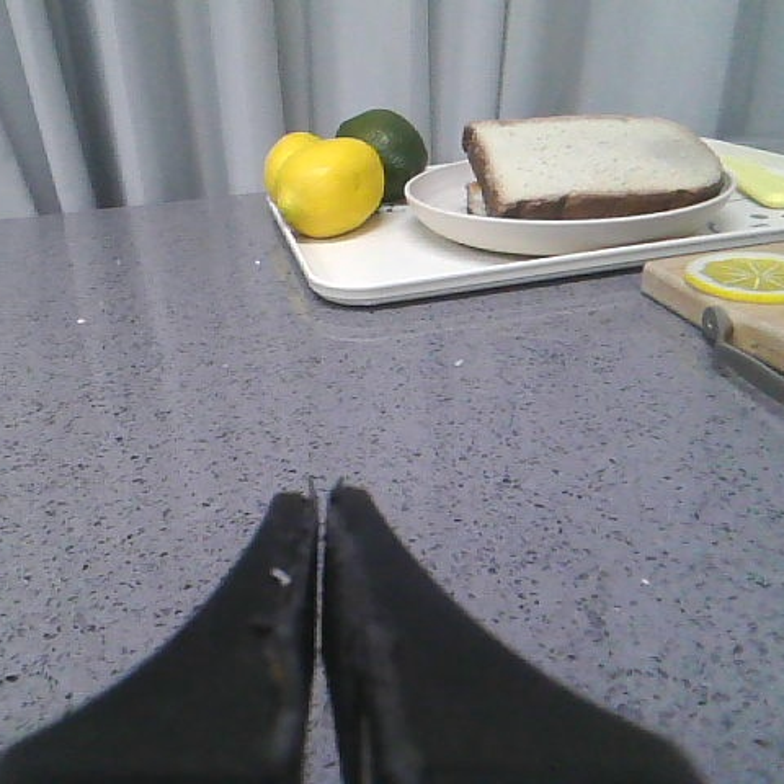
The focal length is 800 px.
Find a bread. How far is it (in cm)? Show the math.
Location: (572, 167)
Opposite edges: (472, 172), (718, 160)
Size in pixels = √((718 − 472)² + (172 − 160)²) = 246 px
True size ≈ 14.4 cm
Distance from the camera = focal length × true size / size in pixels = 800 × 14.4 / 246 = 46.8 cm
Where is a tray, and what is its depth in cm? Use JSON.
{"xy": [391, 260], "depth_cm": 49.0}
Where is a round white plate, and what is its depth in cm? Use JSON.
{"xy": [649, 227], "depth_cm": 43.5}
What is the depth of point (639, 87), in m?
0.749
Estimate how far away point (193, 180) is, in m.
0.740
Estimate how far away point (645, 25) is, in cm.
72.7
